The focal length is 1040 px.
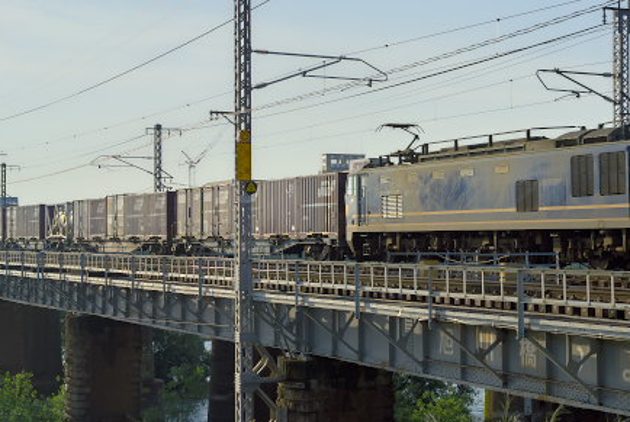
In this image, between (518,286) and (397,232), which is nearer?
(518,286)

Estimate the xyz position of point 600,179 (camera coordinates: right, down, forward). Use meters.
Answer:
(6.89, -0.77, 25.01)

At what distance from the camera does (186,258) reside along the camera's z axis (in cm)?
3287

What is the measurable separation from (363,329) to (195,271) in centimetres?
1061

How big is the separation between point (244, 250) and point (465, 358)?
6.04 meters

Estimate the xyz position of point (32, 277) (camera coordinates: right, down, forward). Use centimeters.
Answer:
(-1338, 317, 4907)

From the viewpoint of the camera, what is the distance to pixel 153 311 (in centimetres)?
3726

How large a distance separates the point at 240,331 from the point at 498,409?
16330mm

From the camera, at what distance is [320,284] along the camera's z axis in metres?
24.7

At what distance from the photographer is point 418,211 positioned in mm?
30947

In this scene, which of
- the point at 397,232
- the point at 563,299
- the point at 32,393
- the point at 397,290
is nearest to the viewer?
the point at 563,299

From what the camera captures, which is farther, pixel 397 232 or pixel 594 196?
pixel 397 232

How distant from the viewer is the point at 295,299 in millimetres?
25540

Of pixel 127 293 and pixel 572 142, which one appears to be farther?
pixel 127 293

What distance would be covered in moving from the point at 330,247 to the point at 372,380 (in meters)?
10.8

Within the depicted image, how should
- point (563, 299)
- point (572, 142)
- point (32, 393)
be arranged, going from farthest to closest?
point (32, 393), point (572, 142), point (563, 299)

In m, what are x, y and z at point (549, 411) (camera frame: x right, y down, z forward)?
(7.30, 6.24, 31.94)

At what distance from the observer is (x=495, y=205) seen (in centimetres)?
2812

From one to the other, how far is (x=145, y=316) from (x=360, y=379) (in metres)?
12.5

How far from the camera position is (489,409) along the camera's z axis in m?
38.4

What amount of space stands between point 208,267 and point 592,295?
15.6m

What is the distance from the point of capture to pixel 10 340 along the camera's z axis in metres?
67.0

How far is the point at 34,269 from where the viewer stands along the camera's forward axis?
5081 cm
